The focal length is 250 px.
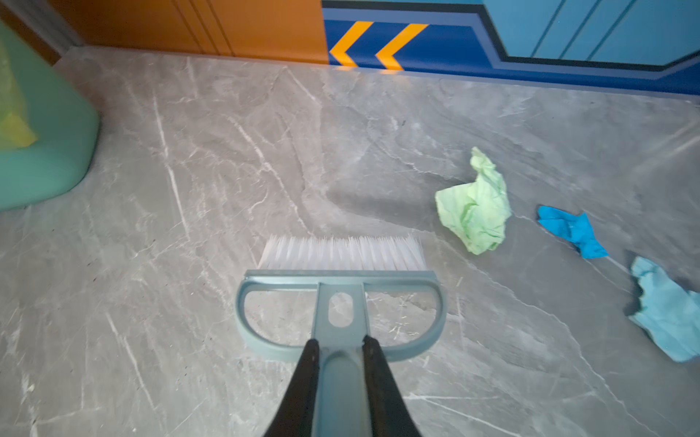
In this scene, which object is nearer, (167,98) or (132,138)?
(132,138)

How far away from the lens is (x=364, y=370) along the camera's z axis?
7.4 cm

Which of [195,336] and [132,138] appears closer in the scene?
[195,336]

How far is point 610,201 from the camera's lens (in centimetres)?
28.3

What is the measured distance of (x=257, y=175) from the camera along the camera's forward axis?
0.35m

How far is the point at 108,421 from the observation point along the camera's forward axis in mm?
244

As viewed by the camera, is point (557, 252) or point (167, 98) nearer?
point (557, 252)

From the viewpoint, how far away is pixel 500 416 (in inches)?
8.48

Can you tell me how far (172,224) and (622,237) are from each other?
53.2cm

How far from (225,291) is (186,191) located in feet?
0.51

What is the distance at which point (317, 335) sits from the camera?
3.62 inches

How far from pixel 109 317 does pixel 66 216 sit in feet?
0.59

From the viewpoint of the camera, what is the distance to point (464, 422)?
8.51 inches

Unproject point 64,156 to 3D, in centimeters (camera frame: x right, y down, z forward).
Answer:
(-39.3, -7.3, 34.8)

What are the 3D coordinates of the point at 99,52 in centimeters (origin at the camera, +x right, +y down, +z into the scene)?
(-51.3, -31.4, 52.1)

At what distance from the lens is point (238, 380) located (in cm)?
24.7

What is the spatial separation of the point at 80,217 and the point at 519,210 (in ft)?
1.91

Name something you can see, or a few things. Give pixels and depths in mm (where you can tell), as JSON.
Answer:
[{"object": "green scrap", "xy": [477, 204], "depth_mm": 262}, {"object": "pale blue scrap", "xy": [666, 310]}]
